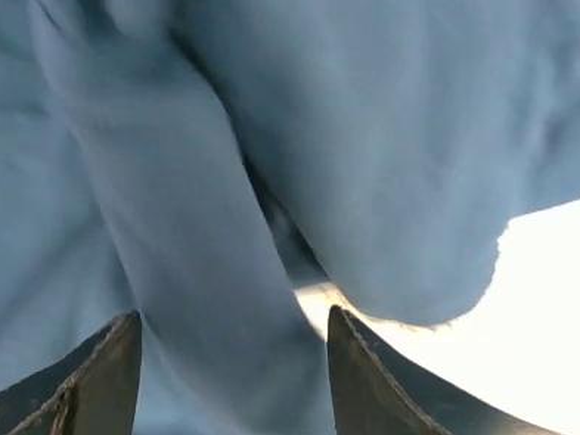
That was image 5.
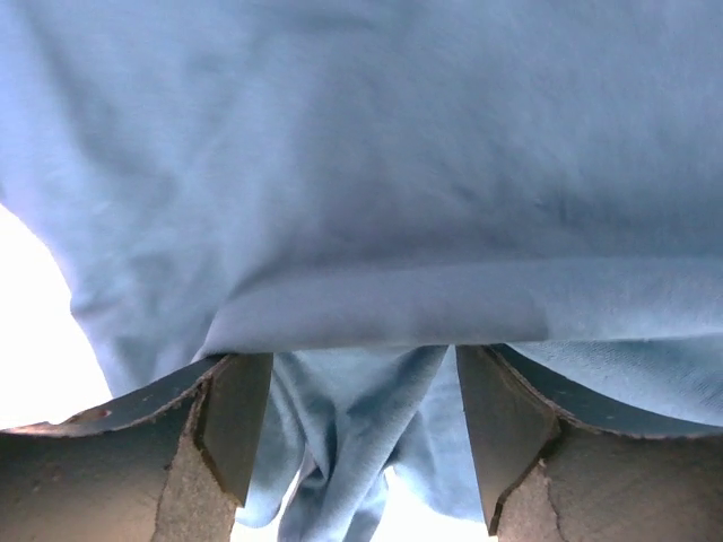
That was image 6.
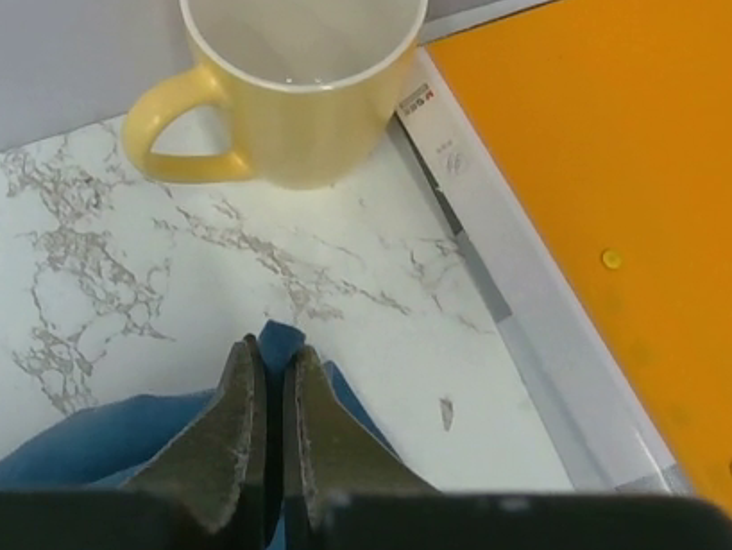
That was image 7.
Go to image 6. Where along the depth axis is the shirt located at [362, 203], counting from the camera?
Roughly 136 mm.
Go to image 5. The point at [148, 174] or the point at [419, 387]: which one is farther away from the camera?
The point at [148, 174] is further.
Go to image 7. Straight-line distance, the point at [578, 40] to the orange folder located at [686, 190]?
Around 79 mm, point to point.
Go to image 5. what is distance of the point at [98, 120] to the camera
Roughly 154 mm.
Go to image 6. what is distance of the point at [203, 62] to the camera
It's 126 mm away.
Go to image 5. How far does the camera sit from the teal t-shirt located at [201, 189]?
Around 158 mm.
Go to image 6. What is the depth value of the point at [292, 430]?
It's roughly 165 mm from the lens.
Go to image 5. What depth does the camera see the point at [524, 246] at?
About 200 mm from the camera.
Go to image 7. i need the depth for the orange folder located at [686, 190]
The camera is 298 mm from the orange folder located at [686, 190].
